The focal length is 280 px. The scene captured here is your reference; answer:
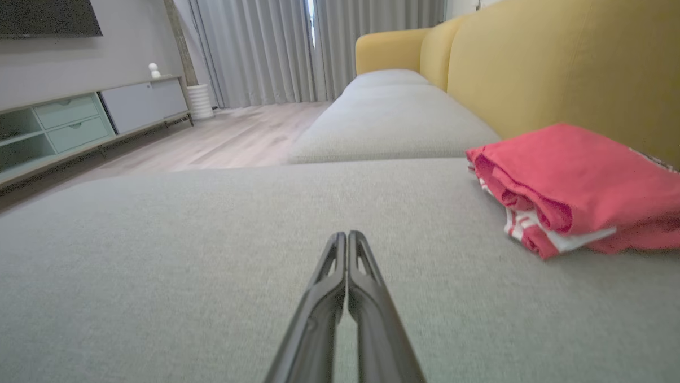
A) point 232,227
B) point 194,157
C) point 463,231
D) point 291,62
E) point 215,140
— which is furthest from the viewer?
point 291,62

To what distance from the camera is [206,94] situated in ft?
10.336

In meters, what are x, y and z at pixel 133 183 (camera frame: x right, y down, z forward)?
(-0.361, -0.013, 0.487)

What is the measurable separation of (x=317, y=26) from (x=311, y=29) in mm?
80

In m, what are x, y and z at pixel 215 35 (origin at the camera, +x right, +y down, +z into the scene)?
(-1.525, -1.898, 3.562)

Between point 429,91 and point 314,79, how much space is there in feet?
8.756

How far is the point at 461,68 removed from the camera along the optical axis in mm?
1202

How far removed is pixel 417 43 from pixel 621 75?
227.9cm

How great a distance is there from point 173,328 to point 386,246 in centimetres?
18.5

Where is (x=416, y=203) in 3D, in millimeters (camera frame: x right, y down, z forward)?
(87, 13, 316)

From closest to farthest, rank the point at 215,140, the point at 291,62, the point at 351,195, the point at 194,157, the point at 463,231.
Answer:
the point at 463,231 < the point at 351,195 < the point at 194,157 < the point at 215,140 < the point at 291,62

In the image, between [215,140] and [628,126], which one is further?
[215,140]

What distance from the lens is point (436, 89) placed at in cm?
130.0

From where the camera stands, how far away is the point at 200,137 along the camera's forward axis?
244.2 centimetres

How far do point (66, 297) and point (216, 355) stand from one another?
17.6 centimetres

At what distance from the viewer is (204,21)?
3.507 metres

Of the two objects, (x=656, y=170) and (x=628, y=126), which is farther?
(x=628, y=126)

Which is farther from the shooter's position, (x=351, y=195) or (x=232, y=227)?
(x=351, y=195)

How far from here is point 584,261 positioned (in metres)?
0.218

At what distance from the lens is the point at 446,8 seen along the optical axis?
2.973 m

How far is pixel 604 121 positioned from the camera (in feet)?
1.661

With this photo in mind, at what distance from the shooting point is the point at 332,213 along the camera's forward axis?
31.0cm

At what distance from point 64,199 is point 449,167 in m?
0.638
